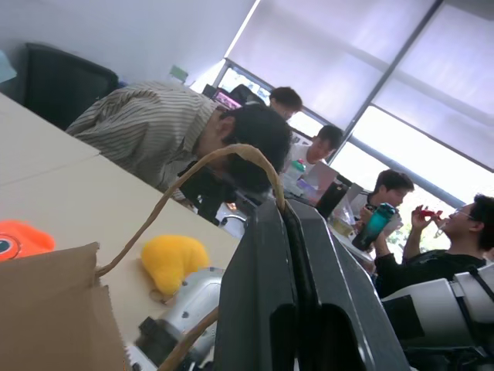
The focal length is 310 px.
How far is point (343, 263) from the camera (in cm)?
6.6
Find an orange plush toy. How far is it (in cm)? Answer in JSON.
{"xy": [170, 258], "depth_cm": 43.3}
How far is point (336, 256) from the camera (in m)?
0.066
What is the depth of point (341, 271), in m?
0.063
